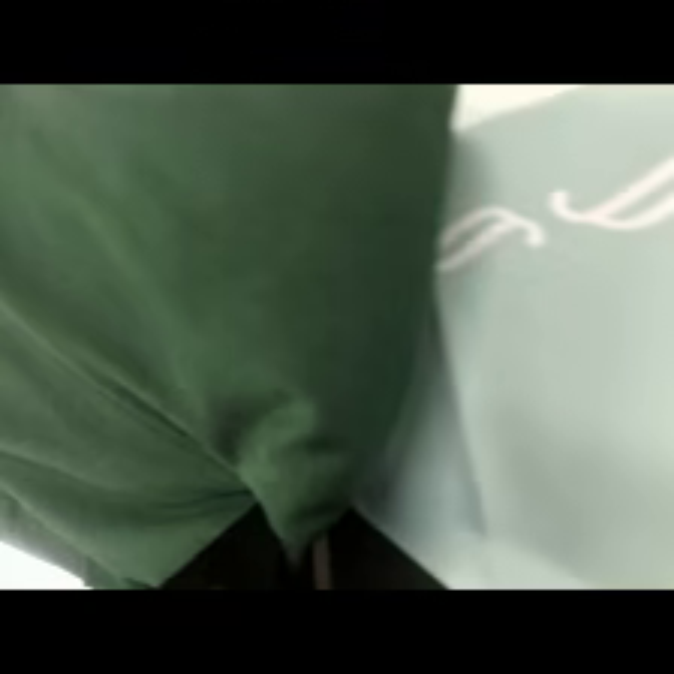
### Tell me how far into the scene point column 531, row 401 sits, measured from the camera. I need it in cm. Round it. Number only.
13

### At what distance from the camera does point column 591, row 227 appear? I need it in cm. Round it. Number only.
11

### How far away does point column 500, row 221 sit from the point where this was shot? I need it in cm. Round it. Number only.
13

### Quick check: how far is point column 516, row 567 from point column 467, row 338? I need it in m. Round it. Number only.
0.05

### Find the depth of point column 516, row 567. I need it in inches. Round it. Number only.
6

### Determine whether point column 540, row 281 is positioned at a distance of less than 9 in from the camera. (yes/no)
yes

